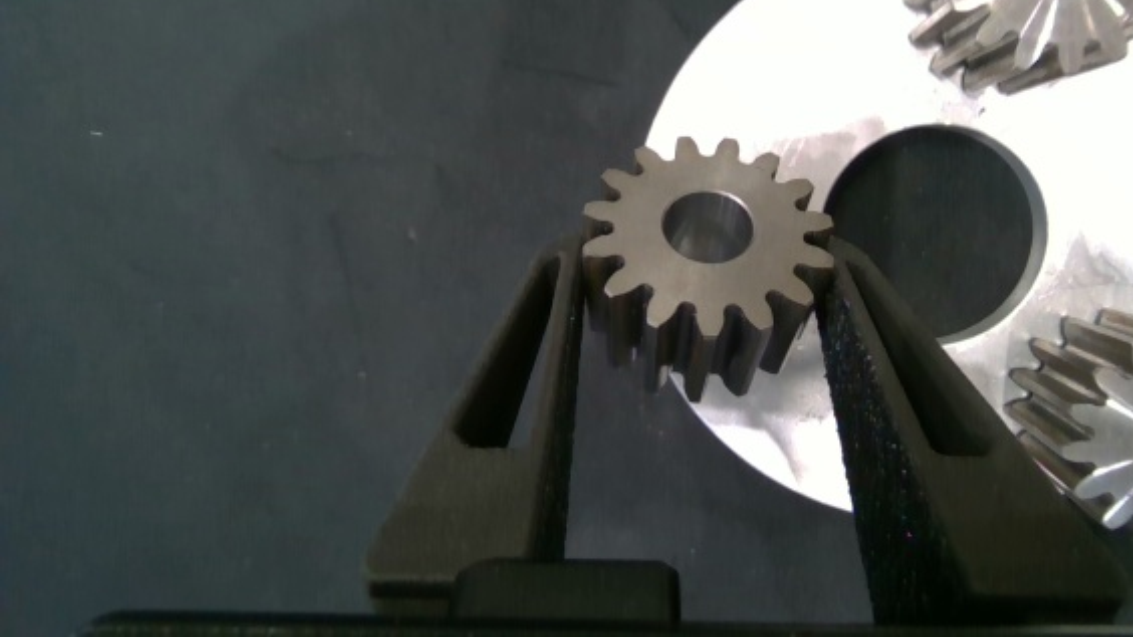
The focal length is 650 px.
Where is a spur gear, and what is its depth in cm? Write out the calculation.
Pixel: (694, 274)
Opposite edges: (586, 275), (831, 263)
Span in the image = √((831 - 586)² + (275 - 263)²) = 245 px
Real span ≈ 4.1 cm
Depth = focal length × real span / span in the image = 650 × 4.1 / 245 = 10.9 cm
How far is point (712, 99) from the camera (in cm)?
15.1
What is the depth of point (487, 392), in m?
0.085
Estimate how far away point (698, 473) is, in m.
0.170
